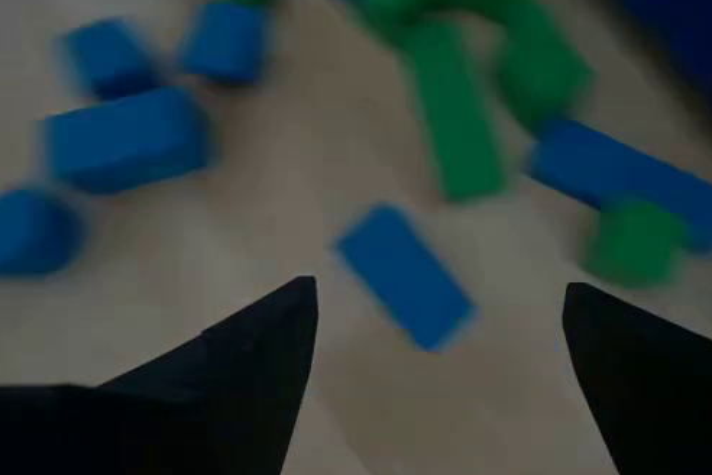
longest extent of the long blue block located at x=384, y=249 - 6 cm
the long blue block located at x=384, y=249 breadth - 3 cm
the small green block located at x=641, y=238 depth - 19 cm
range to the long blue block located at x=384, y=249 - 20 cm
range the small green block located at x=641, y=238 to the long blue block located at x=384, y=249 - 11 cm
